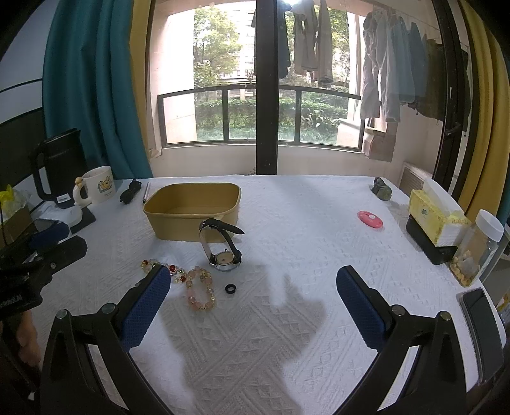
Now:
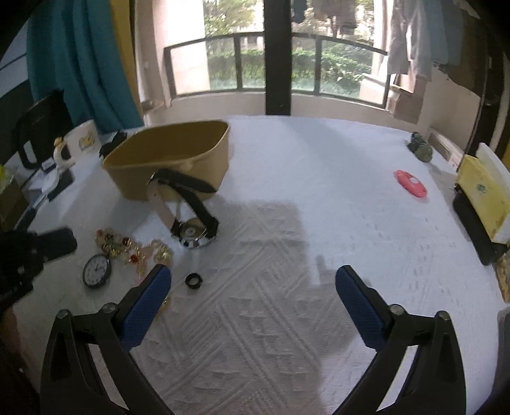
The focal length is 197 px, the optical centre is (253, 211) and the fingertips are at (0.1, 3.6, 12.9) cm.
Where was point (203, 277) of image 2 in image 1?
[236, 286]
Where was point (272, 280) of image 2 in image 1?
[280, 285]
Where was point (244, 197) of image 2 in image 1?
[253, 238]
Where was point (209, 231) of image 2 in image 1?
[236, 259]
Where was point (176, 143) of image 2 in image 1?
[196, 198]
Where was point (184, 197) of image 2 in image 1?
[225, 237]
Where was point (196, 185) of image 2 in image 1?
[233, 230]
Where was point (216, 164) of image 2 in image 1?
[234, 216]
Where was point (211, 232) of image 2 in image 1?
[237, 260]
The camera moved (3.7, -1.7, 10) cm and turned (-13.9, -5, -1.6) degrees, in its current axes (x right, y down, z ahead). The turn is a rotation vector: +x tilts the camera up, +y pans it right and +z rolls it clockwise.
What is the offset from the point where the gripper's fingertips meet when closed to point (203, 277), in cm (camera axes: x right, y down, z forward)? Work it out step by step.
In image 1: (236, 286)
Lens distortion: small
With the camera's turn undone = (236, 286) rotated by (13.9, 5, 1.6) degrees = (252, 235)
Shift in x = 252 - 203 = 49 px
Pixels from centre = 252 - 253 = -1 px
Depth = (focal length * move right - pixels from centre * move ahead) / shift = (197 * 3.7 - (-1) * 10) / 49 = (728.9 - (-10)) / 49 = 738.9 / 49 = 15.1 cm
Right of the camera: about -4.1 cm
Down from the camera: about 5.4 cm
Offset = (right, down, depth) - fingertips = (-4.1, 5.4, 15.1) - (0.1, 3.6, 12.9) = (-4.2, 1.8, 2.2) cm
If I closed now, would that point be between the fingertips? no
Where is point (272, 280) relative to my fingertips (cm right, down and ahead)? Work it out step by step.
In image 1: (280, 285)
Lens distortion: too large to triangulate
Estimated depth: about 14.0 cm
Right of the camera: about 1.4 cm
Down from the camera: about 5.1 cm
Offset = (right, down, depth) - fingertips = (1.4, 5.1, 14.0) - (0.1, 3.6, 12.9) = (1.3, 1.5, 1.1) cm
If I closed now, would that point be between the fingertips? maybe
